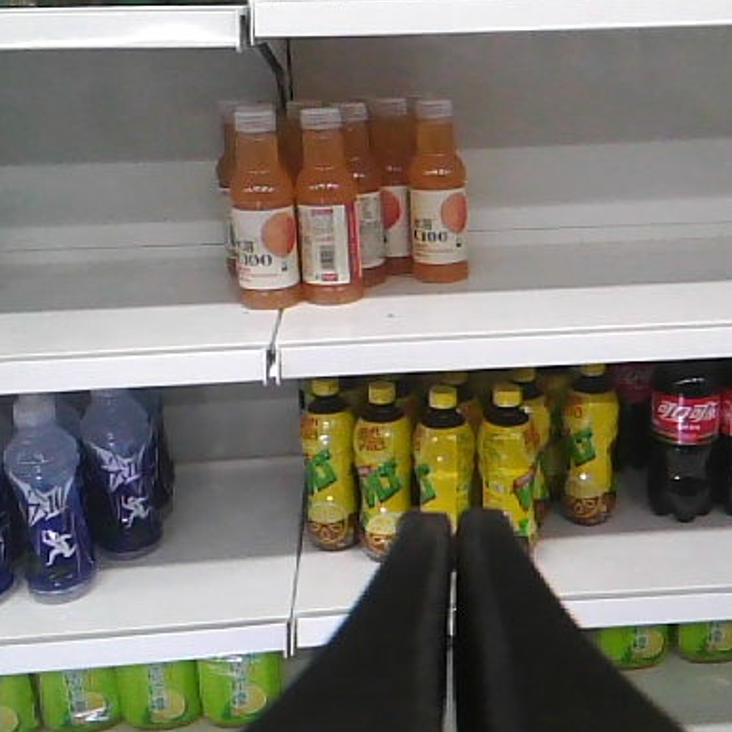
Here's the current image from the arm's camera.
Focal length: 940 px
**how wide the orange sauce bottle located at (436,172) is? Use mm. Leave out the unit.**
60

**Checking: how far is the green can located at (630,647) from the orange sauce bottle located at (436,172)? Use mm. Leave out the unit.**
677

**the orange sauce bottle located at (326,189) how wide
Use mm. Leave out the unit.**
55

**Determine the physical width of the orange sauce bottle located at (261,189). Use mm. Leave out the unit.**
57

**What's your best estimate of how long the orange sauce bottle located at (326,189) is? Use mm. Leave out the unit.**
194

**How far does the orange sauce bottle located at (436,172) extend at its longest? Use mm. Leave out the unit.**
196

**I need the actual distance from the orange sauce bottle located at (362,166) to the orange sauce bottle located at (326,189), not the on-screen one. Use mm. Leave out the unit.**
69

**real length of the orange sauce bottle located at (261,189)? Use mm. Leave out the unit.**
199

